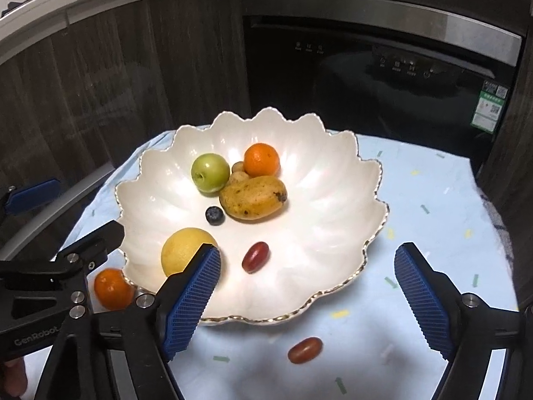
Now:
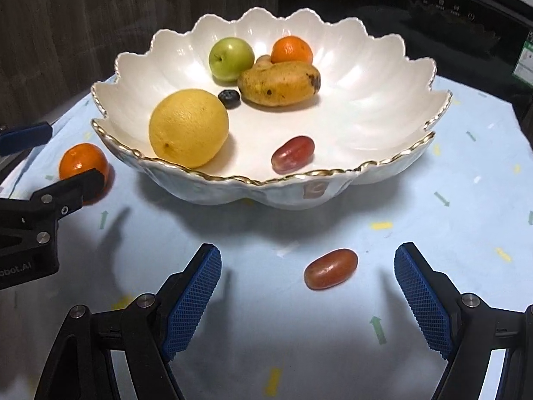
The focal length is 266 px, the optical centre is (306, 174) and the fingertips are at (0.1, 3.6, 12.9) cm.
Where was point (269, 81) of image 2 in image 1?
[244, 204]
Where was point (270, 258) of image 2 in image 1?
[263, 345]
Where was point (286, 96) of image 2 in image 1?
[259, 213]
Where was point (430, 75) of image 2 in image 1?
[377, 180]
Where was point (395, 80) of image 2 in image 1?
[350, 180]
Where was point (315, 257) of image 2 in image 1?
[293, 344]
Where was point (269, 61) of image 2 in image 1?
[242, 171]
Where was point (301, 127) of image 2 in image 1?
[273, 235]
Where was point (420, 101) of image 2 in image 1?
[371, 203]
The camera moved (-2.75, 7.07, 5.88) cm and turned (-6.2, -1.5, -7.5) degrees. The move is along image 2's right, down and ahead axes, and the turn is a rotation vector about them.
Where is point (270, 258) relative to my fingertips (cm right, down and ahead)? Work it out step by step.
Same point in image 1: (263, 345)
Lens distortion: too large to triangulate
Estimated depth ≈ 14.6 cm
Right of the camera ≈ -2.1 cm
Down from the camera ≈ 4.8 cm
From the fingertips = (right, down, depth) - fingertips = (-2.1, 4.8, 14.6) - (0.1, 3.6, 12.9) = (-2.2, 1.2, 1.7) cm
If I closed now, would that point be between the fingertips? maybe
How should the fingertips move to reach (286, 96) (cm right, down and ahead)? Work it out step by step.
Same point in image 1: (259, 213)
Lens distortion: small
Without the rotation = (259, 213) rotated by (6.2, 1.5, 7.5) degrees = (264, 178)
Disparity in y = 178 - 96 = 82 px
Pixels from centre = 178 - 174 = 4 px
Depth = (focal length * move down - pixels from centre * move ahead) / disparity = (266 * 7.07 - 4 * 5.88) / 82 = (1880.62 - 23.52) / 82 = 1857.1 / 82 = 22.6 cm
Right of the camera ≈ -1.8 cm
Down from the camera ≈ -6.8 cm
From the fingertips = (right, down, depth) - fingertips = (-1.8, -6.8, 22.6) - (0.1, 3.6, 12.9) = (-1.9, -10.4, 9.7) cm
If I closed now, would that point be between the fingertips? no
